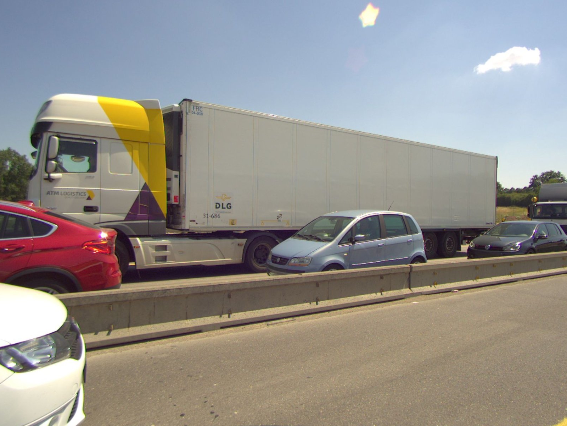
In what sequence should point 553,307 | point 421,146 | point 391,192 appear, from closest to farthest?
point 553,307
point 391,192
point 421,146

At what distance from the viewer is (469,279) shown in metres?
7.76

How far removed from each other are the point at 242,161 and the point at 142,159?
2.36 meters

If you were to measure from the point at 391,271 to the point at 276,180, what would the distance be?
402 cm

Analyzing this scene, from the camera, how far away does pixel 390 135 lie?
1180 centimetres

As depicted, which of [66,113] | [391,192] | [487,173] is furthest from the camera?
[487,173]

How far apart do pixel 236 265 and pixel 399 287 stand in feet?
15.1

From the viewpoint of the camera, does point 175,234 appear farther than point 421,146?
No

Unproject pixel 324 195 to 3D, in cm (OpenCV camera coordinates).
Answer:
(118, -49, 1019)

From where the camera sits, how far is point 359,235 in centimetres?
693

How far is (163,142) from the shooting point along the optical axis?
779 centimetres

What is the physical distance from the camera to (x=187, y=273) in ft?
27.2

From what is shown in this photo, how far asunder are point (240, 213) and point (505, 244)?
27.6ft

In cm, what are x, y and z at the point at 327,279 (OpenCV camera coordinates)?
(70, 103, 564)

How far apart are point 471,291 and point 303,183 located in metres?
4.77

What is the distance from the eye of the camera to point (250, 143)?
8882 mm

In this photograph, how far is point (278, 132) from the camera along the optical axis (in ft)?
30.6

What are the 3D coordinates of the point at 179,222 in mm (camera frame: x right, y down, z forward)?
(-2465, 223, 8224)

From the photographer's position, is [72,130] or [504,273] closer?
[72,130]

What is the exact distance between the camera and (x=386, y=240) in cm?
750

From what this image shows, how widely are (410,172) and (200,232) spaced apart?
7.57 m

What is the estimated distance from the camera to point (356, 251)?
699 centimetres

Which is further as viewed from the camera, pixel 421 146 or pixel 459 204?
pixel 459 204
